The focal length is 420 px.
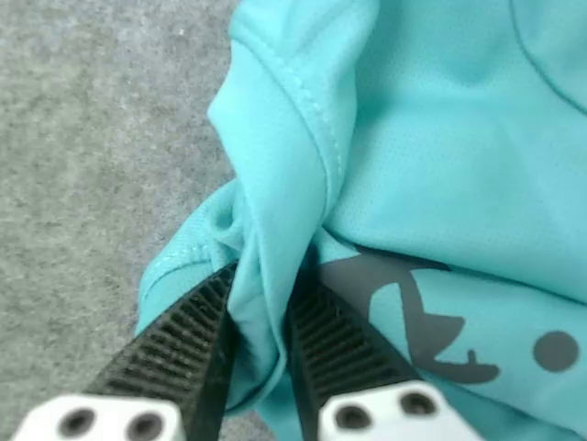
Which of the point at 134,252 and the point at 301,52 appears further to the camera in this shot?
the point at 134,252

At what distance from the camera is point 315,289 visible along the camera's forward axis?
113 millimetres

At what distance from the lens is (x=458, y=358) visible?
0.368 feet

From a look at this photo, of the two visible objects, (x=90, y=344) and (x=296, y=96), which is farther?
(x=90, y=344)

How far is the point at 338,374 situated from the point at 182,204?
2.65 inches

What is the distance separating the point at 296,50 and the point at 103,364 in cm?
10.7

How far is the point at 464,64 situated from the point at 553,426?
10.7 centimetres

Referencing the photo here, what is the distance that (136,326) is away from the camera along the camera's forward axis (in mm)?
127

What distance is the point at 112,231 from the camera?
125 mm

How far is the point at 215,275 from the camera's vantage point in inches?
4.46

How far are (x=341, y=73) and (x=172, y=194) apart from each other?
0.196 ft

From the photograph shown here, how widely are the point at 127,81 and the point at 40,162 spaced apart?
0.114 ft

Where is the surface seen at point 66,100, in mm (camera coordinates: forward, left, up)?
(121, 64, 33)

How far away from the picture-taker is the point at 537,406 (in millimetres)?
114

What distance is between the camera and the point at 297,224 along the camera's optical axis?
10.3cm

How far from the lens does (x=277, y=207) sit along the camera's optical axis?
0.321 ft

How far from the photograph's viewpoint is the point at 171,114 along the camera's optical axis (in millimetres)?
122

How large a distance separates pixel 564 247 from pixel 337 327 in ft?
0.210

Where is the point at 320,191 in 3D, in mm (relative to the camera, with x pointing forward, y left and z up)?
(106, -8, 6)

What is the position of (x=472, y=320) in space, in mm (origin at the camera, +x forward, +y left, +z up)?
(112, -49, -28)
